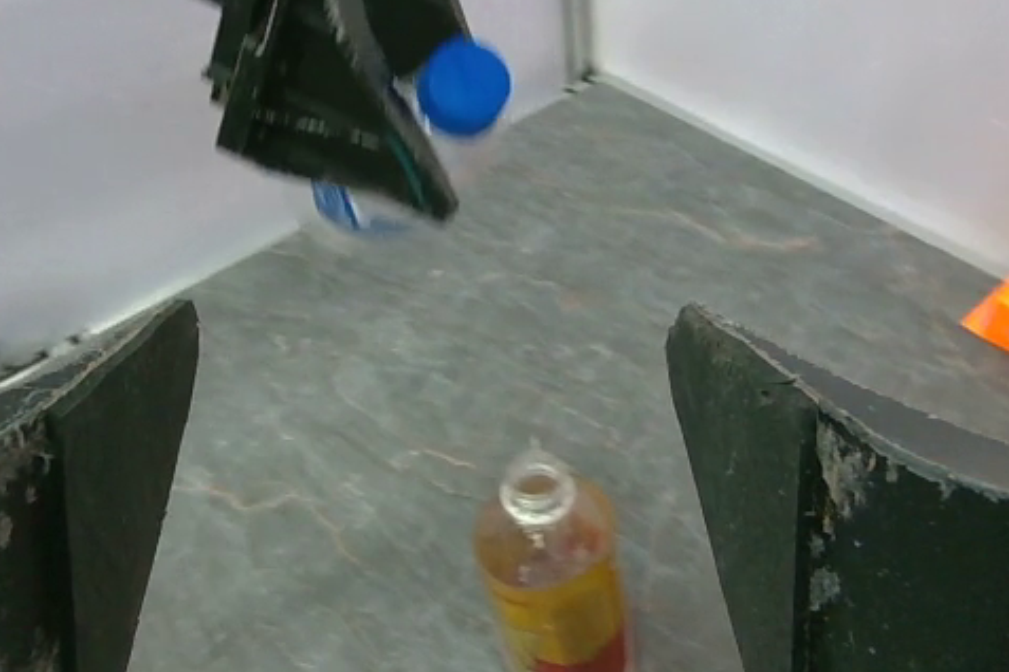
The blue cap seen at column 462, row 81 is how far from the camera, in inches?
Maybe 10.8 inches.

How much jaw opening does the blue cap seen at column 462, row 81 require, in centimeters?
Something like 2.9 centimeters.

